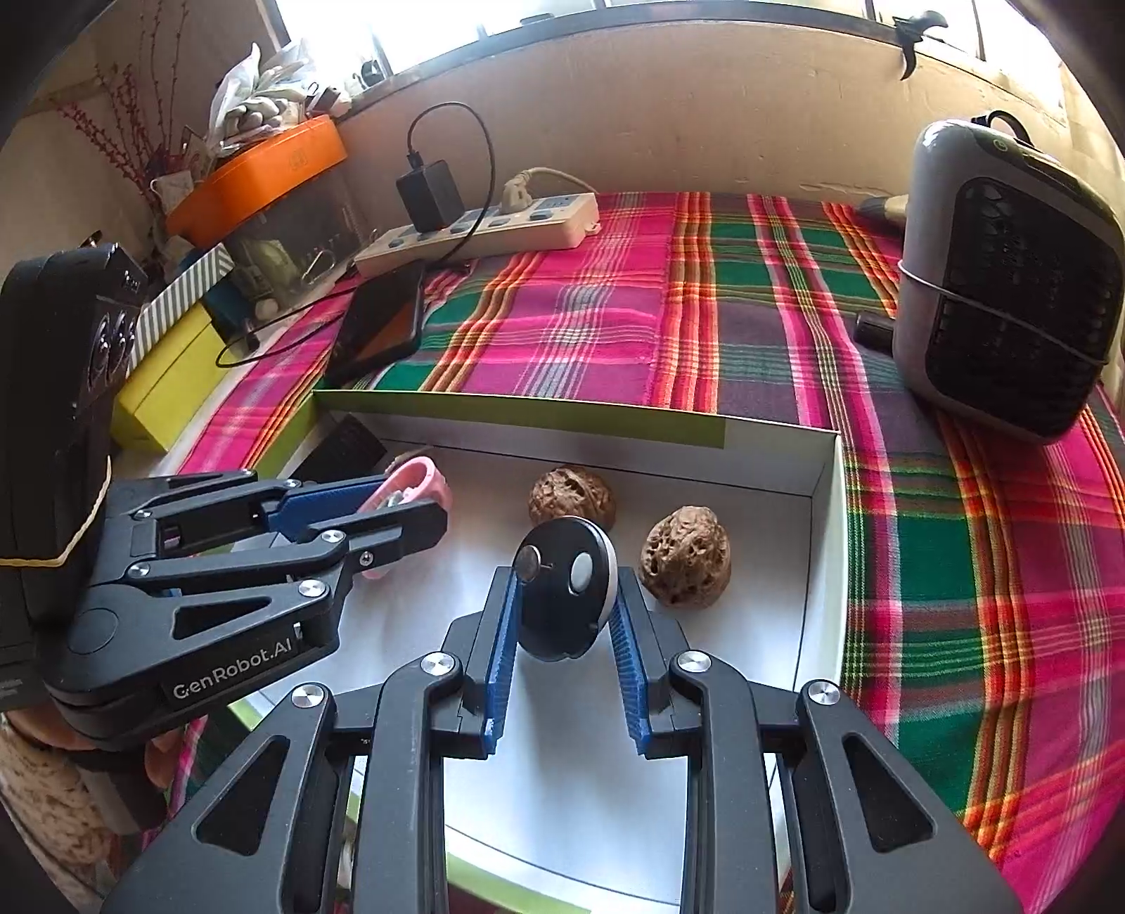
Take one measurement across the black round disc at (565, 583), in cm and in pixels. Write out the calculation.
Physical size ≈ 3.8 cm
Opposite edges: (563, 518), (569, 658)
Apparent size = √((569 − 563)² + (658 − 518)²) = 140 px
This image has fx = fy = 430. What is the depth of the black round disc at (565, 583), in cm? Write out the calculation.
Depth = focal length × physical size ÷ apparent size = 430 × 3.8 ÷ 140 = 11.7 cm
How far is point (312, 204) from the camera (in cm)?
41.6
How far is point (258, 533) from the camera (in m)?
0.134
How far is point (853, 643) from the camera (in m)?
0.106
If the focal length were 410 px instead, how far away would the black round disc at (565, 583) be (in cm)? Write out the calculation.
Depth = focal length × physical size ÷ apparent size = 410 × 3.8 ÷ 140 = 11.1 cm
